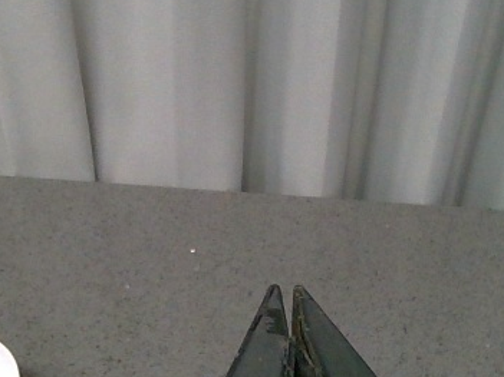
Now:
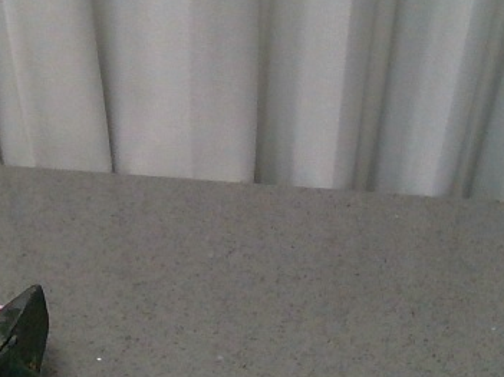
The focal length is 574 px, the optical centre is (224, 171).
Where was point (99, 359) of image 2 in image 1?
out of view
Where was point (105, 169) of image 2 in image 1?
[87, 178]
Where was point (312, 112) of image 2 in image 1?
[300, 119]
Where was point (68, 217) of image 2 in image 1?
[48, 229]
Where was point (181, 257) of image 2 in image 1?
[166, 271]
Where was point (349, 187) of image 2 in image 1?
[339, 195]
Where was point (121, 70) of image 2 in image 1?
[103, 77]
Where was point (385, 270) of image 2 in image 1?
[376, 283]
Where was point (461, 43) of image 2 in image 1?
[453, 48]
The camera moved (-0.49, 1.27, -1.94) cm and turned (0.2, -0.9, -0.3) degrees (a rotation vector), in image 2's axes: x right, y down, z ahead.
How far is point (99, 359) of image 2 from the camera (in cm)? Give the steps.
Match in image 1: out of view, so can't triangulate
Estimated depth ≈ 45.6 cm
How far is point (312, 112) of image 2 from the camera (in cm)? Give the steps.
Match in image 1: (300, 119)
Lens distortion: small
With the camera's turn undone = (300, 119) rotated by (-0.2, 0.9, 0.3) degrees = (309, 121)
Parallax in y = 121 - 112 = 9 px, too small to triangulate
Estimated depth ≈ 65.0 cm
